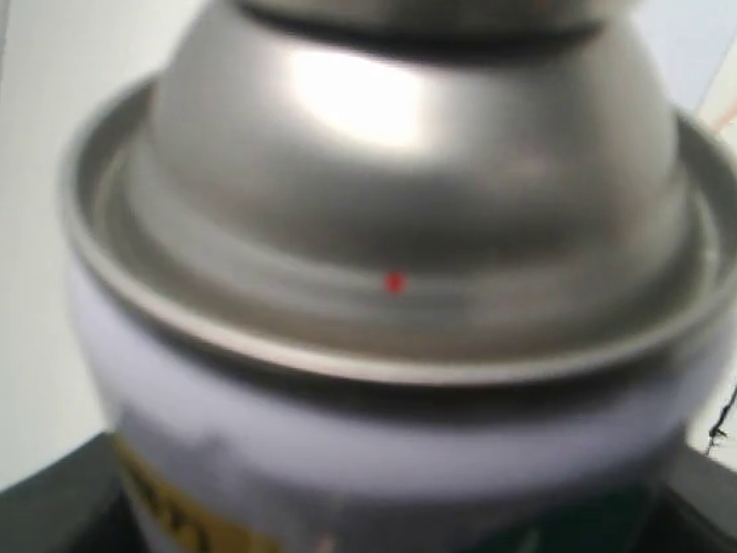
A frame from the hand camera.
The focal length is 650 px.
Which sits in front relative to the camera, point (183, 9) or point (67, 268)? Point (183, 9).
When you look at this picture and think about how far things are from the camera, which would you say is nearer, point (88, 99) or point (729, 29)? Point (729, 29) is the nearer one.
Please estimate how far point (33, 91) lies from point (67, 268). It comes to 10.0 cm.
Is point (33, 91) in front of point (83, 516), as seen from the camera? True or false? false
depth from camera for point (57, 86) Roughly 35.1 cm from the viewpoint.
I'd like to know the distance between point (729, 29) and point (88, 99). That's roughly 29.2 cm.
